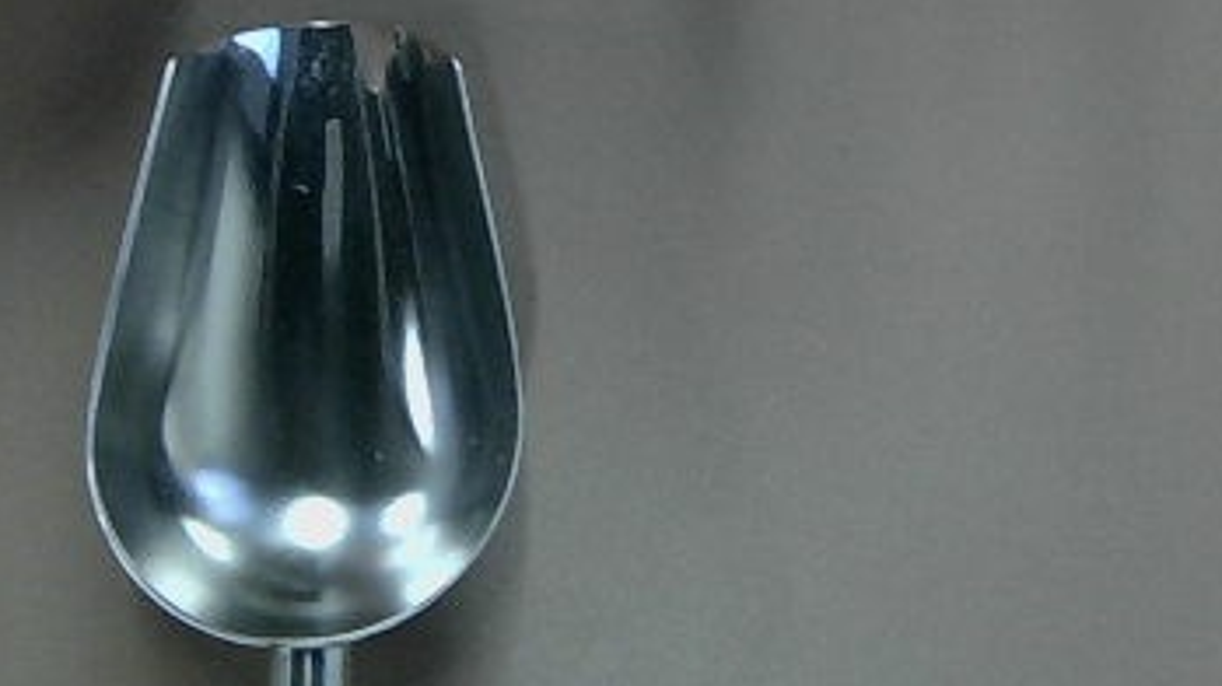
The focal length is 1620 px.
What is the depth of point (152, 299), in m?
0.38
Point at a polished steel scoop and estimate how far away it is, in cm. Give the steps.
Location: (309, 397)
Opposite edges: (103, 526), (495, 526)
Size in pixels = 495 - 103 = 392 px
Real size: about 8.7 cm
Distance from the camera = focal length * real size / size in pixels = 1620 * 8.7 / 392 = 36.0 cm
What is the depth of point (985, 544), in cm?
41.1
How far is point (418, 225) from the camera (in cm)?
39.1
